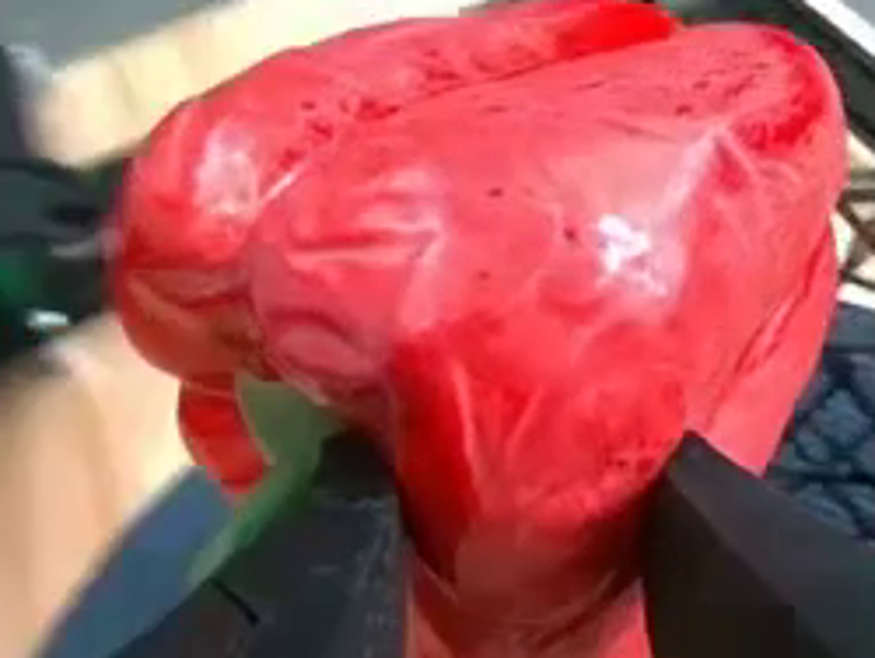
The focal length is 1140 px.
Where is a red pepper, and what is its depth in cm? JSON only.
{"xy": [523, 267], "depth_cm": 9.3}
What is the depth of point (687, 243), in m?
0.099
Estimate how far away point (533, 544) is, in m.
0.093
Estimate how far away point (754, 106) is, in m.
0.113
